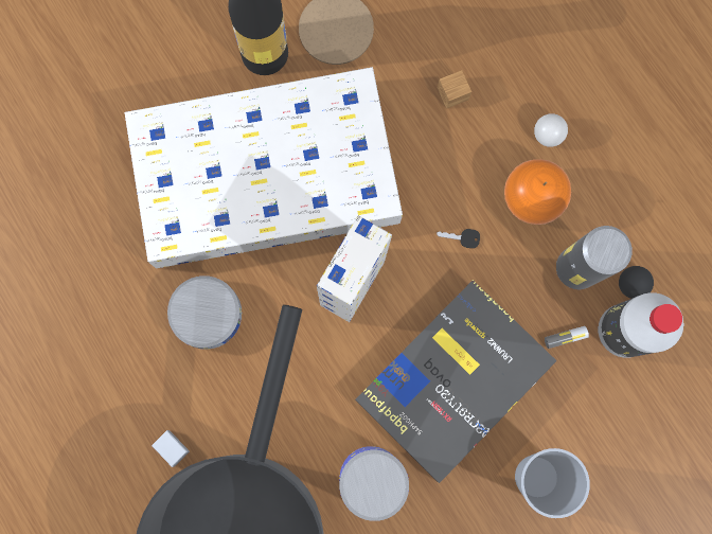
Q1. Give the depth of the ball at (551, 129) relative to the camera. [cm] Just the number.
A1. 113.0

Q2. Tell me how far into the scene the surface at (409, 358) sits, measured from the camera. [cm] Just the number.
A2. 109.3

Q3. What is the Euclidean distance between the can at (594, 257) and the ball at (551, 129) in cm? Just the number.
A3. 19.7

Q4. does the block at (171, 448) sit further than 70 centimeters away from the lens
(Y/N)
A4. Y

